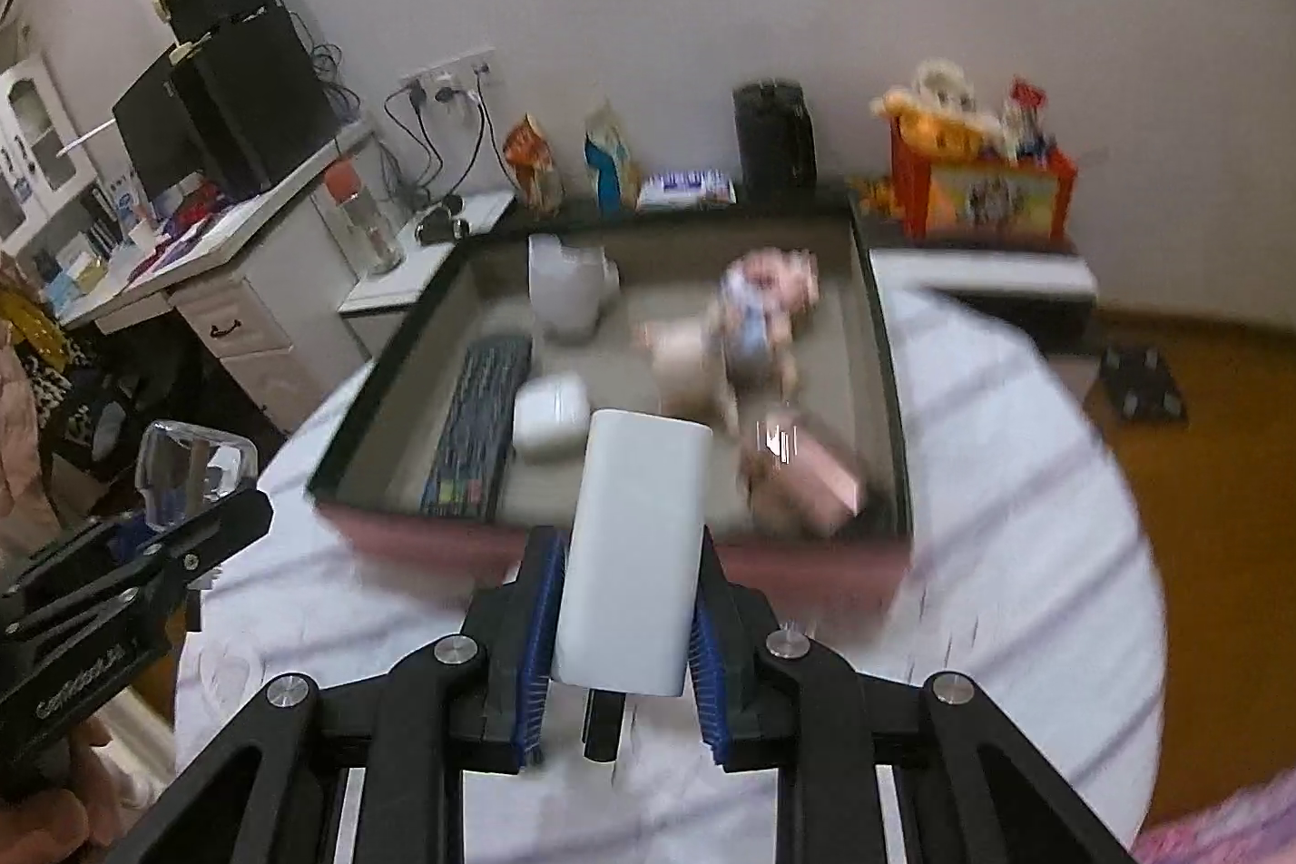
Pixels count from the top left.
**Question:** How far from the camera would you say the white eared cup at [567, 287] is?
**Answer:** 13.2 inches.

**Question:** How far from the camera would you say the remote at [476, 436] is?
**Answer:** 12.0 inches.

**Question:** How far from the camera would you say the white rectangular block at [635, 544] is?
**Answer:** 3.9 inches.

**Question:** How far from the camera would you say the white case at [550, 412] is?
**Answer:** 11.6 inches.

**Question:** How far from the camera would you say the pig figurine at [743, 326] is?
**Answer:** 11.1 inches.

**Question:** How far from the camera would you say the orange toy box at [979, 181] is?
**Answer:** 28.7 inches.

